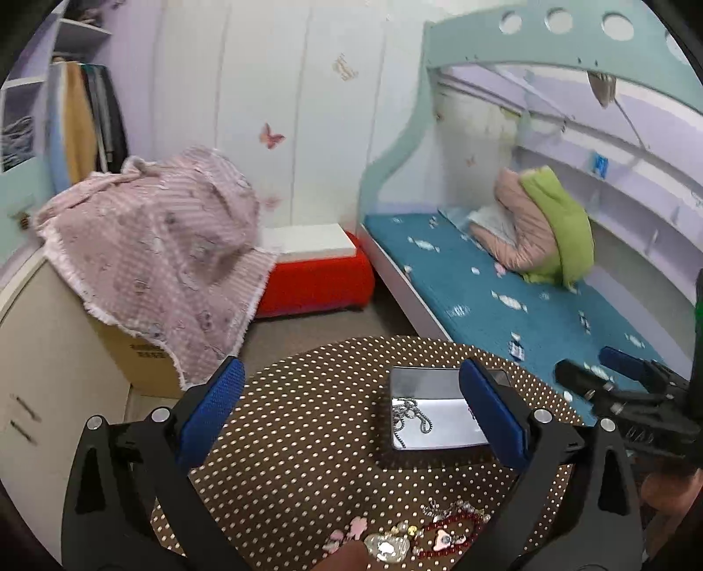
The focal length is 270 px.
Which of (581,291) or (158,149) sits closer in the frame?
(158,149)

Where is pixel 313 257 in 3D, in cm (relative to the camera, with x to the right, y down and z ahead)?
(-17.9, -11.7, 123.6)

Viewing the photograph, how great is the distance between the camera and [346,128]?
3.991ft

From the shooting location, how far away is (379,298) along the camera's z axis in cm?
160.1

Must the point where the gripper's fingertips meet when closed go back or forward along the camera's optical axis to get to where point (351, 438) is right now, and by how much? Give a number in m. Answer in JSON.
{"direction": "forward", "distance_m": 0.130}

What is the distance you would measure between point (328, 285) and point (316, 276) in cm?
8.5

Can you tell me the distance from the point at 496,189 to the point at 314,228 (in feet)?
3.407

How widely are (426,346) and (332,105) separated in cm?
123.7

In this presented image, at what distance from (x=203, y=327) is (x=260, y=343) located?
548mm

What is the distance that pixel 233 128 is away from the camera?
40.99 inches

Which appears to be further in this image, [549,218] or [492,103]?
[492,103]

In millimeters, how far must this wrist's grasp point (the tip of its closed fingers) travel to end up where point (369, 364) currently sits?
235

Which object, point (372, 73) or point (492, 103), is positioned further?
point (492, 103)

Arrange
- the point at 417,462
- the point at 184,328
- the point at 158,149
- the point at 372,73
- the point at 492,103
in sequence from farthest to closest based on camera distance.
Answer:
the point at 492,103 > the point at 372,73 > the point at 158,149 > the point at 184,328 > the point at 417,462

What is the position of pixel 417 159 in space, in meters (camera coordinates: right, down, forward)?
(0.380, -0.714, 1.415)

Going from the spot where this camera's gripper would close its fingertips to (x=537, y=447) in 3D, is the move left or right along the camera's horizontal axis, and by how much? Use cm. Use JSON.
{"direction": "right", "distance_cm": 5.2}

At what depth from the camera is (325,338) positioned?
1315mm

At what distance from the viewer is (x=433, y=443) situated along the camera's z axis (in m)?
0.257

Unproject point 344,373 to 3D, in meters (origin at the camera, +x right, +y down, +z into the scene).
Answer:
(-0.010, 0.117, 0.334)

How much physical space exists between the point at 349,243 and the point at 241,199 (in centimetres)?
55.6

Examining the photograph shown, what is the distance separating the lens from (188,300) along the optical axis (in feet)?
2.106

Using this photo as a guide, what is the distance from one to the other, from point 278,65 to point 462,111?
1073 millimetres

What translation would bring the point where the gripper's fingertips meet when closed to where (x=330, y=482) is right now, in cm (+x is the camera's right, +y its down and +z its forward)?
(-2.1, 16.5, 8.5)

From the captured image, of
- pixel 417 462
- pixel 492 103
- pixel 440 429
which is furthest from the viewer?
pixel 492 103

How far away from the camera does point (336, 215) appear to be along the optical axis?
148.8cm

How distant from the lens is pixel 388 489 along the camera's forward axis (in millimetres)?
211

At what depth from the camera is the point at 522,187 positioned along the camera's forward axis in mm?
1098
